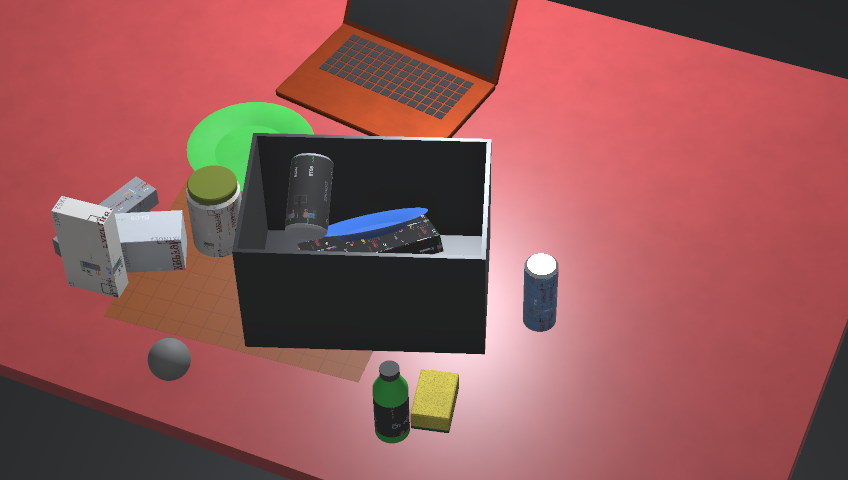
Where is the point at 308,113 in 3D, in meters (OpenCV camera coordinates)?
(-0.206, -0.226, 3.289)

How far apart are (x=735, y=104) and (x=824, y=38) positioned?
1466 mm

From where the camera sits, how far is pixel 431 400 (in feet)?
9.155

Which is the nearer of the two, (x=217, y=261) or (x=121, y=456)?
(x=217, y=261)

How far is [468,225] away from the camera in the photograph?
120.15 inches

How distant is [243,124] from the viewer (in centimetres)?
326.4

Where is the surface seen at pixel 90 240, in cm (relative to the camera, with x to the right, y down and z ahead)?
(-52.6, 0.1, 290.6)

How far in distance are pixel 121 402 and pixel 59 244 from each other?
287 mm

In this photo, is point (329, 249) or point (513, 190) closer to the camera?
point (329, 249)

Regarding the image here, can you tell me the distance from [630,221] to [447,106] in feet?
1.353

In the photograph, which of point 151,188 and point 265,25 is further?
point 265,25

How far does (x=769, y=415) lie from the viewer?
2.803 m

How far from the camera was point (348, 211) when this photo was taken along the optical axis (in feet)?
9.987

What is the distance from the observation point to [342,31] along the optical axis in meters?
3.425

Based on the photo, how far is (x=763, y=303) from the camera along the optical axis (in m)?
2.959

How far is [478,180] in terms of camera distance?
117.10 inches

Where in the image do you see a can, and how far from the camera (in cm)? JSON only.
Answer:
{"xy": [540, 292], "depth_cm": 285.3}

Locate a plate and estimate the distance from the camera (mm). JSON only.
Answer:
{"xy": [374, 224], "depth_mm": 2968}

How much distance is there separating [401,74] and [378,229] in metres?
0.580
